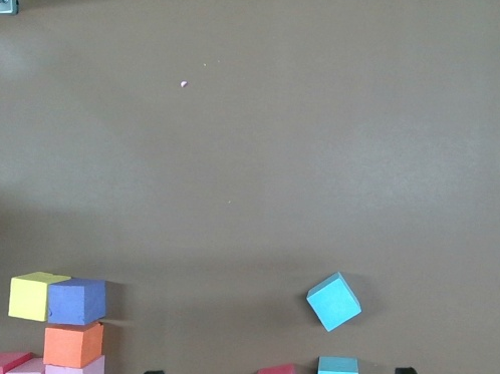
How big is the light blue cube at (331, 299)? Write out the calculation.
Actual span ≈ 6.6 cm
Edges: (321, 283), (346, 321)
Span in pixels = √((346 - 321)² + (321 - 283)²) = 45 px
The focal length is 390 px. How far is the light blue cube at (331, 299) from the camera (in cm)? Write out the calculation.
Depth = focal length × actual span / span in pixels = 390 × 6.6 / 45 = 57.2 cm
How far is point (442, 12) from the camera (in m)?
0.59
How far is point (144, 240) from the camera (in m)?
0.65
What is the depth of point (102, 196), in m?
0.65
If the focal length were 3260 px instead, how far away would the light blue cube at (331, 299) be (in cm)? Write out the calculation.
Depth = focal length × actual span / span in pixels = 3260 × 6.6 / 45 = 478.1 cm
